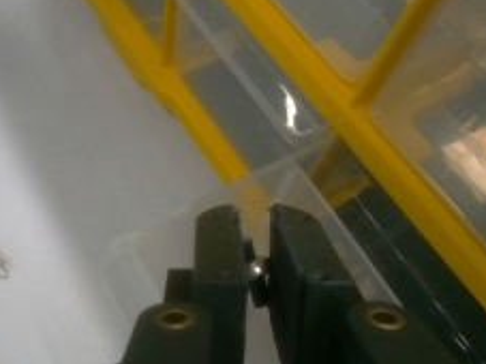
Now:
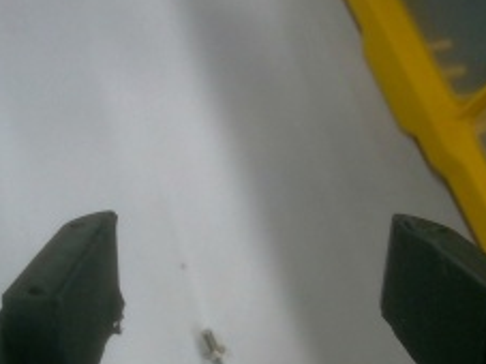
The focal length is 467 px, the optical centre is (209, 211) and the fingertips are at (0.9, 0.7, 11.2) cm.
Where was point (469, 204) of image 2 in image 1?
[187, 125]
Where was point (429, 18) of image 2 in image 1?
[138, 1]
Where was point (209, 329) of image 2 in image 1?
out of view
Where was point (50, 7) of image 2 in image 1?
out of view
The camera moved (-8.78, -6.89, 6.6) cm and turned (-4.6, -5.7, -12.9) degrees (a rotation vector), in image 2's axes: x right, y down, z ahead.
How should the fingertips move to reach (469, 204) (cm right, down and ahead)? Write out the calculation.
In image 1: (187, 125)
Lens distortion: small
With the camera's turn undone = (187, 125) rotated by (4.6, 5.7, 12.9) degrees = (258, 88)
Parallax in x = 258 - 469 = -211 px
Pixels from centre = 258 - 209 = 49 px
Depth = (focal length · move right - pixels from centre · move ahead) / parallax = (467 · (-8.78) - 49 · 6.6) / (-211) = (-4100.26 - 323.4) / (-211) = -4423.66 / (-211) = 21.0 cm
Right of the camera ≈ 11.9 cm
Down from the camera ≈ -0.3 cm
Offset = (right, down, depth) - fingertips = (11.9, -0.3, 21.0) - (0.9, 0.7, 11.2) = (11.0, -1.0, 9.8) cm
Between the fingers? no
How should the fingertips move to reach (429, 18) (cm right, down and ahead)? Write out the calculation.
In image 1: (138, 1)
Lens distortion: small
With the camera's turn undone = (138, 1) rotated by (4.6, 5.7, 12.9) degrees = (237, -50)
Parallax in x = 237 - 429 = -192 px
Pixels from centre = 237 - 209 = 28 px
Depth = (focal length · move right - pixels from centre · move ahead) / parallax = (467 · (-8.78) - 28 · 6.6) / (-192) = (-4100.26 - 184.8) / (-192) = -4285.06 / (-192) = 22.3 cm
Right of the camera = (x - centre x) · depth / focal length = (429 - 209) · 22.3 / 467 = 10.5 cm
Down from the camera = (y - centre y) · depth / focal length = (18 - 211) · 22.3 / 467 = -9.2 cm
Offset = (right, down, depth) - fingertips = (10.5, -9.2, 22.3) - (0.9, 0.7, 11.2) = (9.6, -9.9, 11.1) cm
Between the fingers? no
